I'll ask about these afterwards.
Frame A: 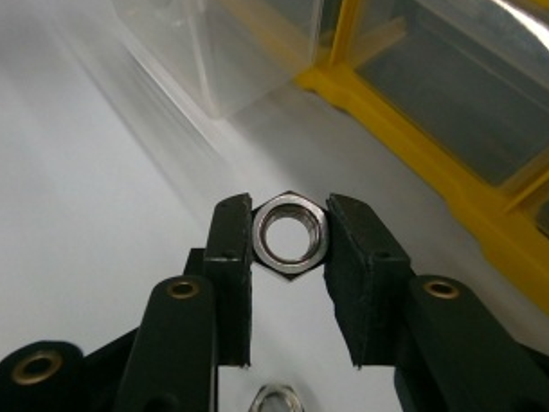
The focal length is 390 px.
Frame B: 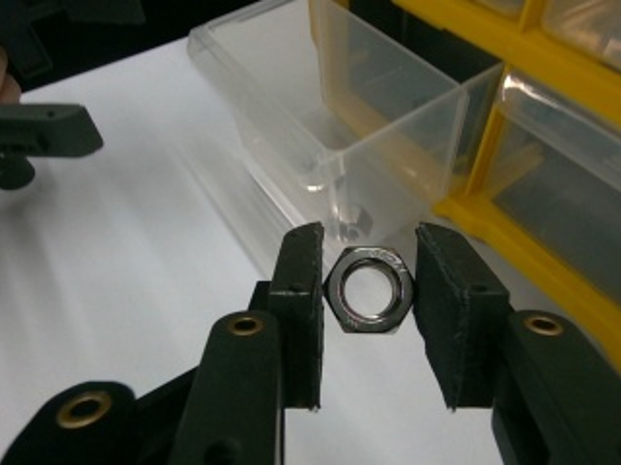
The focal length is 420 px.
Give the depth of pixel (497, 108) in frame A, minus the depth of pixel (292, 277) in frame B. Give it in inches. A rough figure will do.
4 in
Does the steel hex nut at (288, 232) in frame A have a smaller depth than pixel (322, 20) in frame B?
Yes
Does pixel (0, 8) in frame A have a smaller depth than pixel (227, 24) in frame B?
No
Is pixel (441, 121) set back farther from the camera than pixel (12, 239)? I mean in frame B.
No
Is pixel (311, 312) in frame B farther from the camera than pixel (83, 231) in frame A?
No
